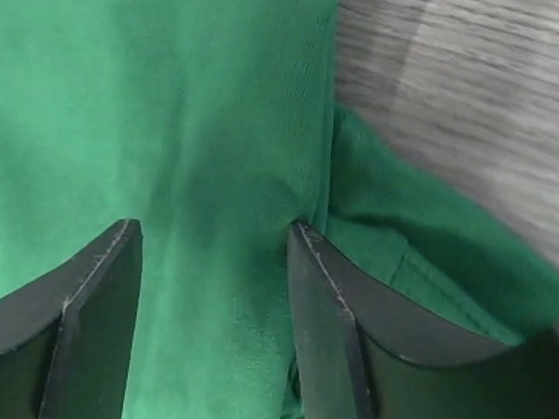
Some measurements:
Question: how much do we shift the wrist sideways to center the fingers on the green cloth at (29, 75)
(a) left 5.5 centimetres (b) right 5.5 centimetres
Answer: (a) left 5.5 centimetres

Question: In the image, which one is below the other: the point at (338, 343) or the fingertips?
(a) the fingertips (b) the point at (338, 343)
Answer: (b) the point at (338, 343)

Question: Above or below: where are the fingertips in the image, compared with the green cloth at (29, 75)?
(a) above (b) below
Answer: (b) below

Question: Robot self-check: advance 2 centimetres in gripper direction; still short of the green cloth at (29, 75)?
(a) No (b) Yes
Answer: (b) Yes

